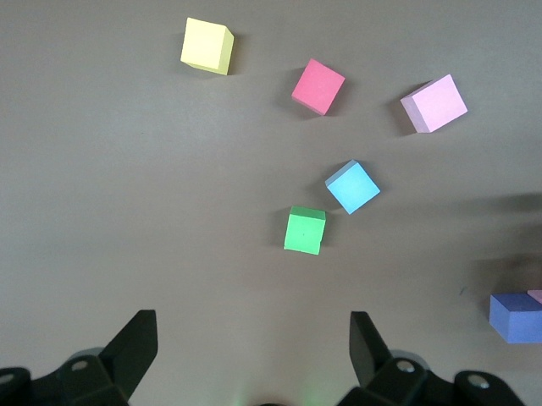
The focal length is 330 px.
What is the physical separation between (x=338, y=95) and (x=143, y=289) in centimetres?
52.7

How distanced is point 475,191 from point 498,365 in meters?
0.352

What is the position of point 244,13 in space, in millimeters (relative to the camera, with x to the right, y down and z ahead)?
(-48, -316, 531)

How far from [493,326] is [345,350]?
10.72 inches

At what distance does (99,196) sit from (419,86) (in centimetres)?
60.7

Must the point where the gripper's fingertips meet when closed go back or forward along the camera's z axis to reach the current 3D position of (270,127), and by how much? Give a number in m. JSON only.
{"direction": "forward", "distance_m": 0.404}

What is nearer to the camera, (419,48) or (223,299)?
(419,48)

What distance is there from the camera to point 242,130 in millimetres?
574

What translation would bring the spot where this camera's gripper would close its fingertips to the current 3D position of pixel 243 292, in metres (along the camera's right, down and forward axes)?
(-0.049, 0.106, 0.480)

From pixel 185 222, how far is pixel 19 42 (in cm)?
42.8

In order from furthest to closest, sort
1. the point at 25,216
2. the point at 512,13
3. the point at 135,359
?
the point at 25,216 → the point at 512,13 → the point at 135,359

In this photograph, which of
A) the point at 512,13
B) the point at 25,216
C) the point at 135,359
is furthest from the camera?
the point at 25,216

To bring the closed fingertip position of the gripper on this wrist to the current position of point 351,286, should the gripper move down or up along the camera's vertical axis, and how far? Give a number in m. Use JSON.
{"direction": "down", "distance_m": 0.089}

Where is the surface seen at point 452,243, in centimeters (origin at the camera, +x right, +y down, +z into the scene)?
(32.0, 6.5, 58.4)

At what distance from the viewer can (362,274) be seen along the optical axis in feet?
2.011

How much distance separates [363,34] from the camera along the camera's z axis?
0.521m

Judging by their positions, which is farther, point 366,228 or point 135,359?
point 366,228

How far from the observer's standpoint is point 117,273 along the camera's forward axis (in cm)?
66.1

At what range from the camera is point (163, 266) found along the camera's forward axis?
0.647 meters

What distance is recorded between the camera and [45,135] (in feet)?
2.001

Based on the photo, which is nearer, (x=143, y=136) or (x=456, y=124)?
(x=456, y=124)

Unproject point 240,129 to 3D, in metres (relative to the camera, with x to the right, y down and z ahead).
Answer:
(-0.057, -0.134, 0.574)

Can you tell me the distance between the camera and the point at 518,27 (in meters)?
0.500

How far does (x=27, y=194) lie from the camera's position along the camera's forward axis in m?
0.640

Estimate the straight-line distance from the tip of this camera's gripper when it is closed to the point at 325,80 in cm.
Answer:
41.8

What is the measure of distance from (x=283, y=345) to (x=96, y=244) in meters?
0.426

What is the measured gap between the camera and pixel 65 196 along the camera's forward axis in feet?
2.079
